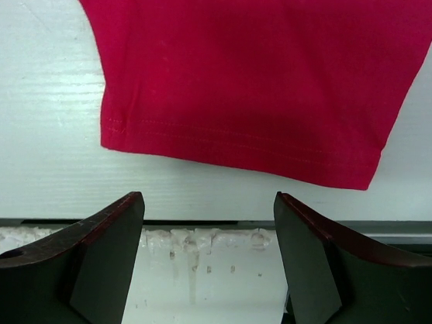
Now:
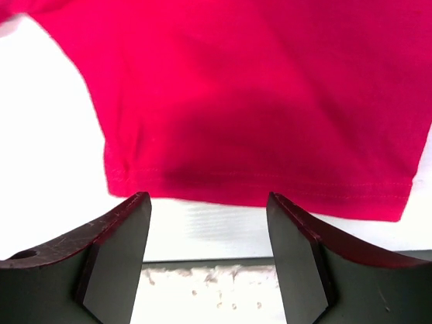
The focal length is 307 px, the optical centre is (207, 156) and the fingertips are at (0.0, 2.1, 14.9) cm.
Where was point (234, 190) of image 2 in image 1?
[225, 150]
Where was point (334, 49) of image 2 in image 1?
[331, 23]
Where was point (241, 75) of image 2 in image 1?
[246, 36]
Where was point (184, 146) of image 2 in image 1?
[184, 101]
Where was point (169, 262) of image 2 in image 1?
[150, 223]
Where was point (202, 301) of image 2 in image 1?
[179, 263]
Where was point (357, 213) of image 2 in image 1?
[335, 181]
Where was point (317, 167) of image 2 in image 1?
[304, 134]
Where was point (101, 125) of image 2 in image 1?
[103, 72]
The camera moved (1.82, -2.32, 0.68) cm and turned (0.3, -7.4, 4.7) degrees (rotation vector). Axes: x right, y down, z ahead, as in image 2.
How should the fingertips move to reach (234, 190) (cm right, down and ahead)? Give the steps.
Same point in image 1: (225, 150)
Lens distortion: small
Corrected for the turn = (225, 150) rotated by (-0.3, 7.4, -4.7) degrees = (265, 148)
Shift in y = 148 - 190 = -42 px
Pixels from centre = 148 - 156 = -8 px
Depth = (focal length · move down - pixels from centre · move ahead) / shift = (307 · (-2.32) - (-8) · 0.68) / (-42) = (-712.24 - (-5.44)) / (-42) = -706.8 / (-42) = 16.8 cm
Right of the camera = (x - centre x) · depth / focal length = (234 - 207) · 16.8 / 307 = 1.5 cm
Down from the camera = (y - centre y) · depth / focal length = (190 - 156) · 16.8 / 307 = 1.9 cm
Offset = (right, down, depth) - fingertips = (1.5, 1.9, 16.8) - (0.0, 2.1, 14.9) = (1.5, -0.2, 1.9) cm
Between the fingers? maybe
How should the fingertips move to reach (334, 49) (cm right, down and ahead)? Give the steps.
Same point in image 1: (331, 23)
Lens distortion: small
Corrected for the turn = (331, 23) rotated by (-0.3, 7.4, -4.7) degrees = (367, 5)
Shift in y = 5 - 49 = -44 px
Pixels from centre = 5 - 156 = -151 px
Depth = (focal length · move down - pixels from centre · move ahead) / shift = (307 · (-2.32) - (-151) · 0.68) / (-44) = (-712.24 - (-102.68)) / (-44) = -609.56 / (-44) = 13.9 cm
Right of the camera = (x - centre x) · depth / focal length = (334 - 207) · 13.9 / 307 = 5.8 cm
Down from the camera = (y - centre y) · depth / focal length = (49 - 156) · 13.9 / 307 = -4.8 cm
Offset = (right, down, depth) - fingertips = (5.8, -4.8, 13.9) - (0.0, 2.1, 14.9) = (5.8, -6.9, -1.0) cm
Between the fingers? no
